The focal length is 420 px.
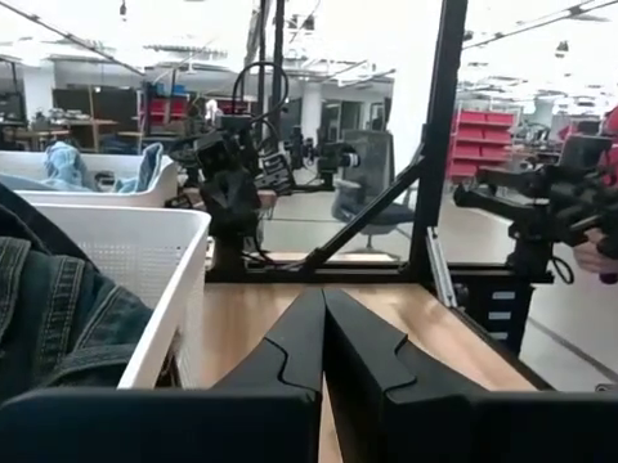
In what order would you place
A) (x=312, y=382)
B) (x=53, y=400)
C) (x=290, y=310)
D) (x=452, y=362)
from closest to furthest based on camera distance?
(x=53, y=400) → (x=312, y=382) → (x=290, y=310) → (x=452, y=362)

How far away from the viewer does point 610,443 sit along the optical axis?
37mm

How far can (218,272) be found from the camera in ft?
2.021

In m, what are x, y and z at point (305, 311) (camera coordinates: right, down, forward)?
(-0.001, 0.017, 0.088)

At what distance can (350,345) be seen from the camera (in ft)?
0.244

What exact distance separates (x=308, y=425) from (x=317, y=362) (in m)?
0.032

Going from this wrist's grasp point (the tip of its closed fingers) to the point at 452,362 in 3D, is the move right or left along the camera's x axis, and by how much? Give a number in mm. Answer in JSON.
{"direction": "right", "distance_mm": 157}

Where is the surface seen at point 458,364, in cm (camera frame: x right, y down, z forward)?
(16.7, 14.9, 47.3)

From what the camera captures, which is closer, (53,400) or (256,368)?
(53,400)

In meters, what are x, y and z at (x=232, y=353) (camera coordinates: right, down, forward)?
(-0.084, 0.133, 0.450)

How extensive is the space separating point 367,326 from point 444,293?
577 millimetres

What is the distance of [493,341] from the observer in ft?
1.727

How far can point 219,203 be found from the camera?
22.45 inches

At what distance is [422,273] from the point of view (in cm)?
68.2

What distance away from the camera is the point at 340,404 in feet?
0.271

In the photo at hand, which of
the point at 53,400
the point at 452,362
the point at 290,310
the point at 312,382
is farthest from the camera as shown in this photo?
the point at 452,362

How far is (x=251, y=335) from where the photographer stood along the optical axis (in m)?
0.487

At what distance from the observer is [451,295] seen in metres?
0.622

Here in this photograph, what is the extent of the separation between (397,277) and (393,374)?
0.631 m

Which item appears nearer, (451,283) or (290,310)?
(290,310)

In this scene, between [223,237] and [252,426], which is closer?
[252,426]

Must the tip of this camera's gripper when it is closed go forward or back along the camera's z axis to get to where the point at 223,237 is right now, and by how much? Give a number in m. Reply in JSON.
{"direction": "forward", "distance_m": 0.492}

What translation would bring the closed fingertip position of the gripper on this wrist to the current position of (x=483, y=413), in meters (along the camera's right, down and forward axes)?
(0.011, -0.004, -0.073)

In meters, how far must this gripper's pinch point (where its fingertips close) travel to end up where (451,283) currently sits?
0.569

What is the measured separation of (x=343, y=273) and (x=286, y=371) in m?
0.606
